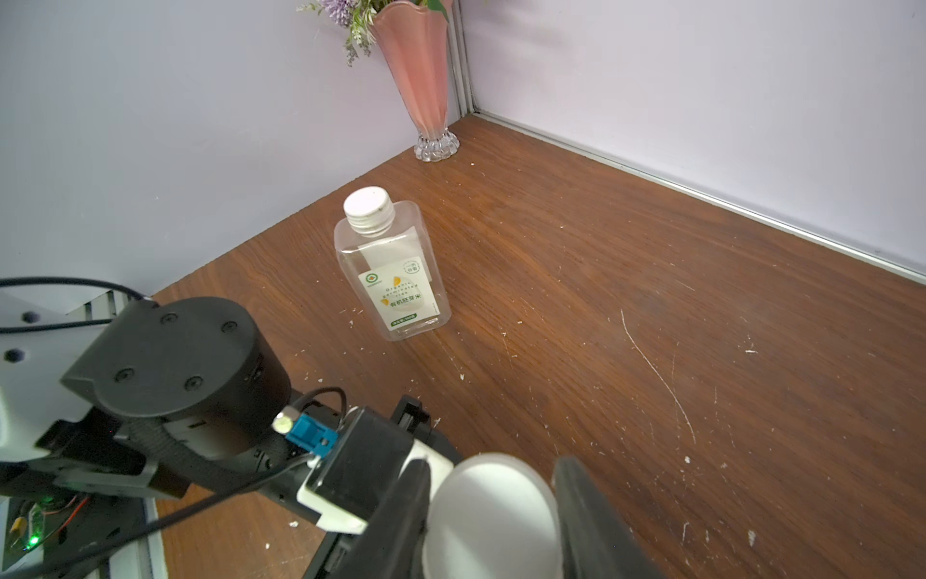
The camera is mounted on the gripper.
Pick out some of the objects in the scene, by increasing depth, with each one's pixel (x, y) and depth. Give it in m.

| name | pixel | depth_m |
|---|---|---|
| clear plastic bottle | [383, 246] | 0.289 |
| pink glass vase | [411, 37] | 0.483 |

